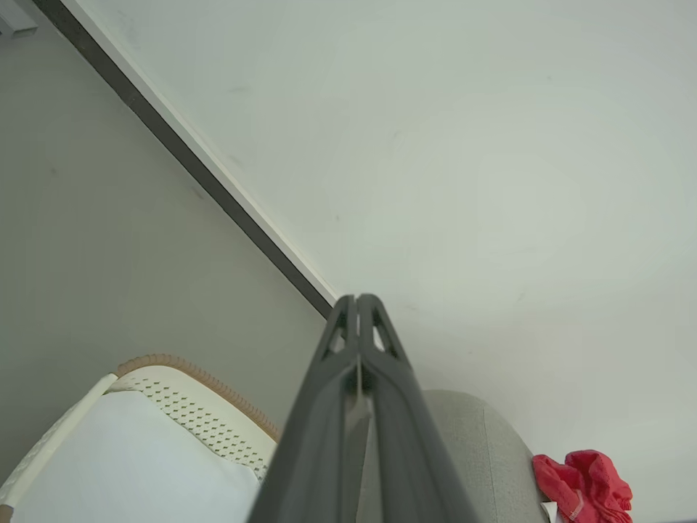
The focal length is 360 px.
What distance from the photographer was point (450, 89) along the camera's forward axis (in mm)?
564

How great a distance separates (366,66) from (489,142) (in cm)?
23.7

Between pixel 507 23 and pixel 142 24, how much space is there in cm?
56.8

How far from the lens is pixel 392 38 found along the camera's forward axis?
53.7 cm

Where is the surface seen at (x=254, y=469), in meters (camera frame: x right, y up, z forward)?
(-0.131, -0.292, 0.480)

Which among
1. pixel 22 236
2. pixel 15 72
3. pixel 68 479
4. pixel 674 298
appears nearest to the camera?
pixel 68 479

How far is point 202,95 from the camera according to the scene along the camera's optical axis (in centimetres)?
63.2

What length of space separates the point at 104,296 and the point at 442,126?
1.907ft

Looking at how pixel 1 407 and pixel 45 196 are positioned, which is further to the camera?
pixel 45 196

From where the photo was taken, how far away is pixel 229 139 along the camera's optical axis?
671 mm

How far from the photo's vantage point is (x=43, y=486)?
12.21 inches

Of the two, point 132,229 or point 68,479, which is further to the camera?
point 132,229

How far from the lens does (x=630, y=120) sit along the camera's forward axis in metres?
0.544

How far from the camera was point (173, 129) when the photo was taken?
2.192ft

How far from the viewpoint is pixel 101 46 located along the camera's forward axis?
1.943ft

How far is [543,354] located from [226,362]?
73.8cm

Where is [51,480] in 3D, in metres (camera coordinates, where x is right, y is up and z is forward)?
(-0.285, -0.209, 0.317)

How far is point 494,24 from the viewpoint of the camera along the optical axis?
0.507m

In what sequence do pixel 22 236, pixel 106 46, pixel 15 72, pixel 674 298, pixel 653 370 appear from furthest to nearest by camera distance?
pixel 653 370 > pixel 674 298 > pixel 106 46 > pixel 15 72 > pixel 22 236

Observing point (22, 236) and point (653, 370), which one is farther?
point (653, 370)

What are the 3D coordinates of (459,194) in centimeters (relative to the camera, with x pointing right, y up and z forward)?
(20.6, 12.4, 66.0)

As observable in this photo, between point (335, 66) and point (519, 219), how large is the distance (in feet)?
1.392

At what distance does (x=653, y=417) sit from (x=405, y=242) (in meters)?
0.878
